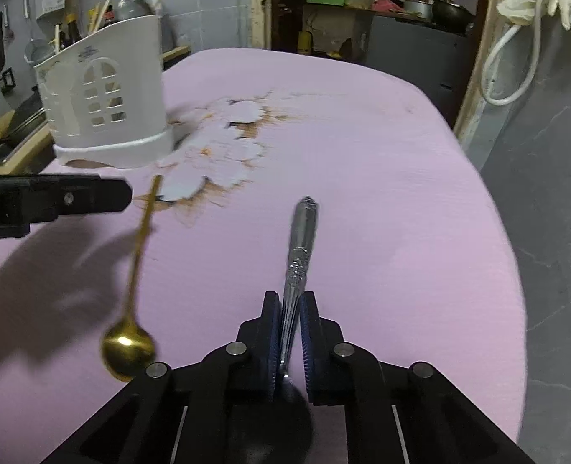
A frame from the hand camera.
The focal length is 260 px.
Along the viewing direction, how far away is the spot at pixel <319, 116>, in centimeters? 24.9 centimeters
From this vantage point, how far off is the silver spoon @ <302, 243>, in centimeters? 14.5 centimeters
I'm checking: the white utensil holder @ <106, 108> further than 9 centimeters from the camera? yes
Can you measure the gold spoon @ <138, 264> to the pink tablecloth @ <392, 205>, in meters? 0.168 meters
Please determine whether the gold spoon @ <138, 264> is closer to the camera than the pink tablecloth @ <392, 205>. yes
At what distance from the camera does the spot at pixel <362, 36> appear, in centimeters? 89.9 centimeters
